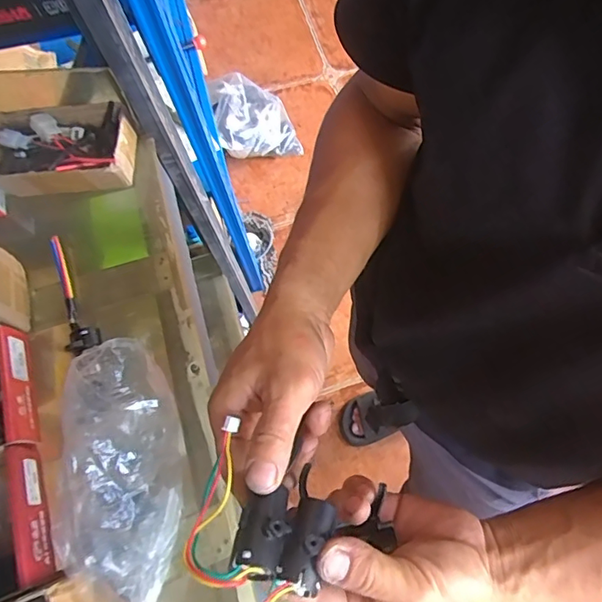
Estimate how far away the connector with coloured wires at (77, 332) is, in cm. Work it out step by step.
Edges: (57, 235), (77, 356)
Actual size ≈ 11.8 cm
Size in the image = √((77 − 57)² + (356 − 235)²) = 123 px
Focal length ≈ 490 px
Distance from the camera = focal length × actual size ÷ size in the image = 490 × 11.8 ÷ 123 = 47.0 cm
